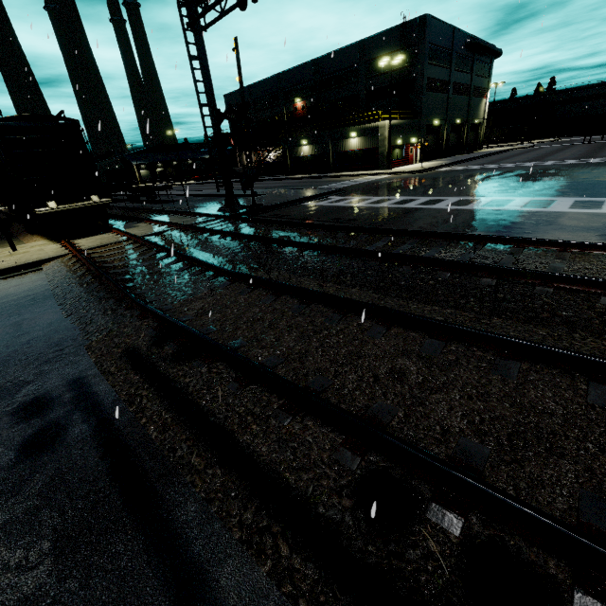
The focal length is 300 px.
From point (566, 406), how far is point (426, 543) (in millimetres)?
1998

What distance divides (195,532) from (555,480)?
282cm

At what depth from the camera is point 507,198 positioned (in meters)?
13.4

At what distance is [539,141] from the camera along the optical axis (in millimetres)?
63719

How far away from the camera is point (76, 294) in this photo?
765cm

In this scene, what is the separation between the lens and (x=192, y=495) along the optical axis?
2703mm

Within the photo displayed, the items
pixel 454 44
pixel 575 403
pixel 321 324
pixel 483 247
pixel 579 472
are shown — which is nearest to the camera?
pixel 579 472

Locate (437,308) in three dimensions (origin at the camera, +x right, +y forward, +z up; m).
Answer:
(2.27, 5.11, -0.09)

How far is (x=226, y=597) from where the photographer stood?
2.04m

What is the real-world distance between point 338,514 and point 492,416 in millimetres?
1741

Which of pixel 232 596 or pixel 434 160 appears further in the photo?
pixel 434 160

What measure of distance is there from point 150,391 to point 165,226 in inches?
498

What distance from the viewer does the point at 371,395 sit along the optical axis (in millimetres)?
3334

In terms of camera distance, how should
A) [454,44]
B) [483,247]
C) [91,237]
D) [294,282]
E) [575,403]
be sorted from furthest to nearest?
[454,44]
[91,237]
[483,247]
[294,282]
[575,403]

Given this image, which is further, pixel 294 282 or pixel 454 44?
pixel 454 44

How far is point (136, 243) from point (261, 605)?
41.5ft

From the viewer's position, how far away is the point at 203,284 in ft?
23.8

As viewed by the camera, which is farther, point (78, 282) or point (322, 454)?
point (78, 282)

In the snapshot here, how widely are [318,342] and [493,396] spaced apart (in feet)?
7.25

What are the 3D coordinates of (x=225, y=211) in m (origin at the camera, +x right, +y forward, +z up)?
(-4.17, 16.38, 4.94)

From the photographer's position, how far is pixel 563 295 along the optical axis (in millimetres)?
4762

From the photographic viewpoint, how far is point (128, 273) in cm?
872

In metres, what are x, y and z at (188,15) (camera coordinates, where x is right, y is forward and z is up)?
(-4.92, 13.06, 12.39)
